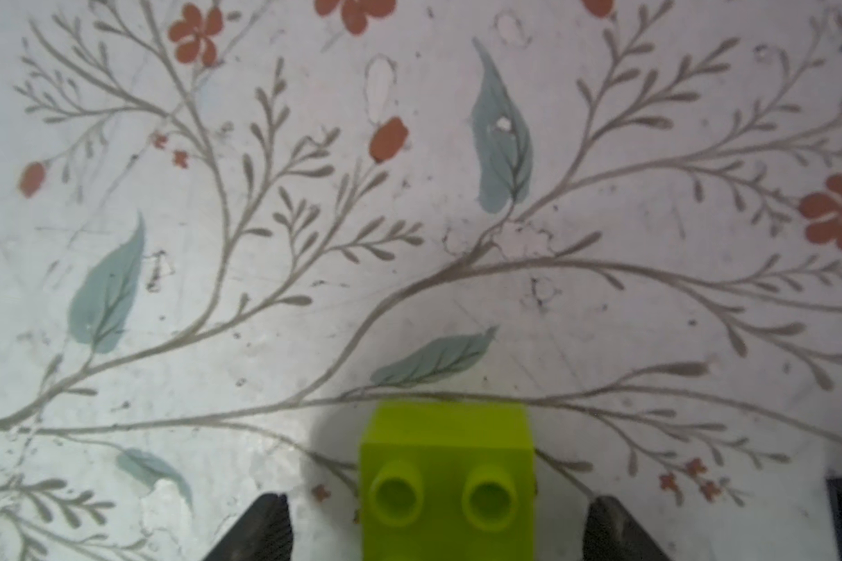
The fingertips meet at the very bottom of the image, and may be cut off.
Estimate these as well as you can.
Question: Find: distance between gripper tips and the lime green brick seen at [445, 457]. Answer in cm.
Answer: 2.2 centimetres.

